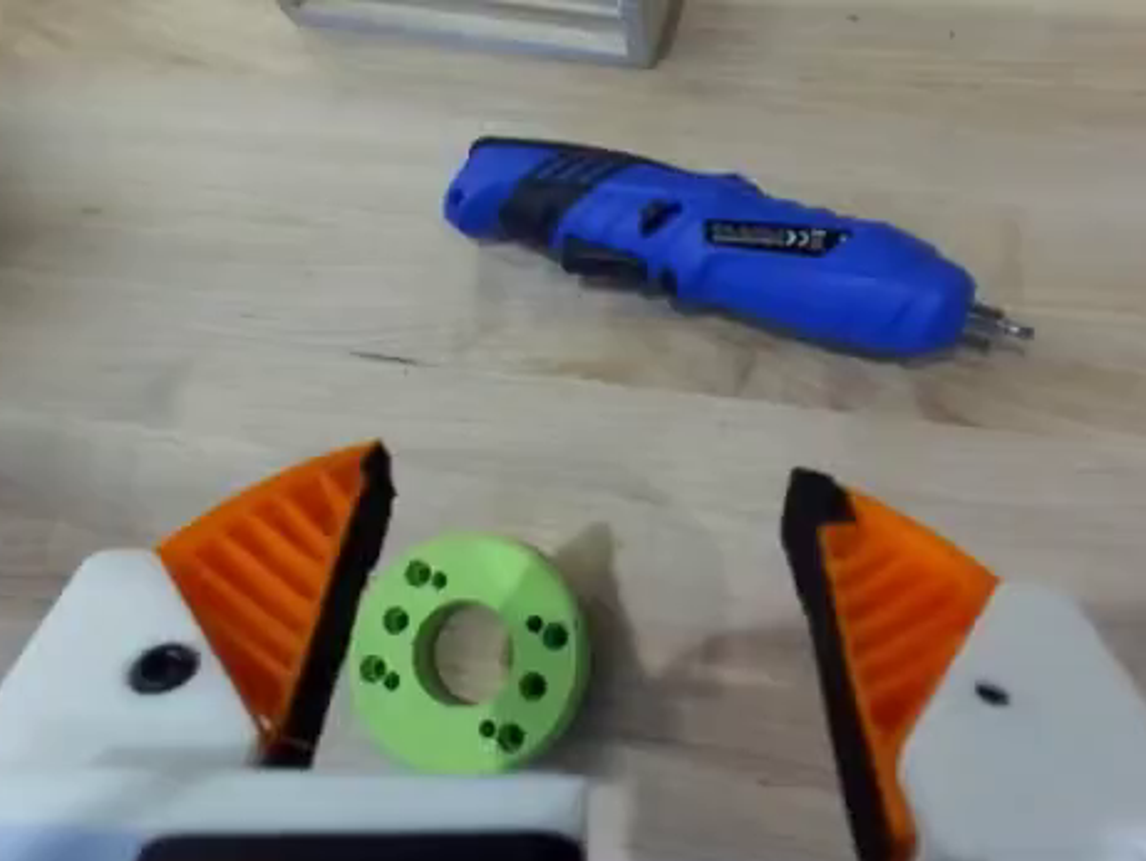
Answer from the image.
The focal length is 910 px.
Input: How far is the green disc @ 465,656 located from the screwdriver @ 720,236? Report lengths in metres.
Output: 0.182 metres
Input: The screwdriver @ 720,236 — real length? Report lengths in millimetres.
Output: 220 millimetres
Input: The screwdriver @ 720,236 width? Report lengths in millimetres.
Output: 47 millimetres
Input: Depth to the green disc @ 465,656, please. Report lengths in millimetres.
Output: 344 millimetres
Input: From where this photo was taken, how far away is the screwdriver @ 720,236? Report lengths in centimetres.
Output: 32.7 centimetres
